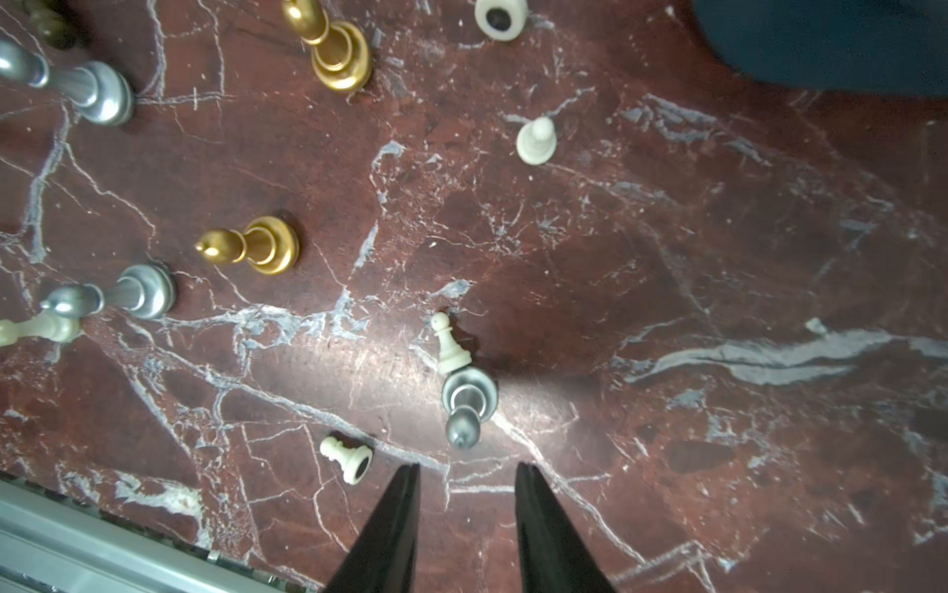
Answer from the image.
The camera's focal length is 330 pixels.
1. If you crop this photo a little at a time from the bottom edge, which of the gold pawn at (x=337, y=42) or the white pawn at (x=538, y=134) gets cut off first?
The white pawn
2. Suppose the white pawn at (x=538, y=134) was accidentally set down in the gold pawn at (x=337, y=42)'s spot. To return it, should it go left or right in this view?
Right
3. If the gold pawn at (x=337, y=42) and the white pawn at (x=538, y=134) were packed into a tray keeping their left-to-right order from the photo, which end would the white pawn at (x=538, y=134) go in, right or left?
Right
